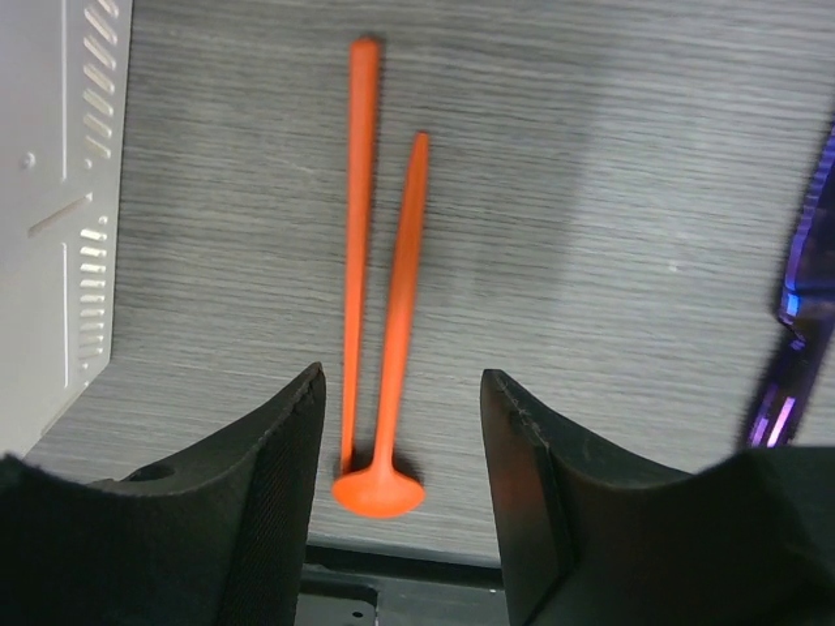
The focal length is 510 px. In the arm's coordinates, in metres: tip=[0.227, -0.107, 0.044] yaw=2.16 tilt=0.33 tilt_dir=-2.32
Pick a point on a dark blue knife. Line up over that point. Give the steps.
Dark blue knife: pixel (806, 292)
Where the gripper would land: (415, 318)
Offset right in the image ≈ 0.123 m
Offset up in the image ≈ 0.018 m
Image right, in the arm's axes = (cos(yaw), sin(yaw)) = (cos(2.16), sin(2.16)) = (-0.556, 0.831)
Image up, in the arm's axes = (-sin(yaw), cos(yaw)) = (-0.831, -0.556)
Move = offset right × image right + offset up × image up = 0.123 × (-0.556, 0.831) + 0.018 × (-0.831, -0.556) = (-0.083, 0.092) m
Target = tip + move = (0.227, -0.107) + (-0.083, 0.092) = (0.144, -0.015) m
Length of the move = √((-0.083)² + 0.092²) = 0.124 m
Lined up before moving (within 0.02 m)? 0.124 ≥ 0.02, so no
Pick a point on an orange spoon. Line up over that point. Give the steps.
Orange spoon: pixel (363, 65)
Where the gripper would land: (415, 318)
Offset right in the image ≈ -0.013 m
Offset up in the image ≈ 0.080 m
Image right, in the arm's axes = (cos(yaw), sin(yaw)) = (cos(2.16), sin(2.16)) = (-0.556, 0.831)
Image up, in the arm's axes = (-sin(yaw), cos(yaw)) = (-0.831, -0.556)
Move = offset right × image right + offset up × image up = -0.013 × (-0.556, 0.831) + 0.080 × (-0.831, -0.556) = (-0.059, -0.055) m
Target = tip + move = (0.227, -0.107) + (-0.059, -0.055) = (0.168, -0.162) m
Length of the move = √((-0.059)² + (-0.055)²) = 0.081 m
Lined up before moving (within 0.02 m)? 0.081 ≥ 0.02, so no
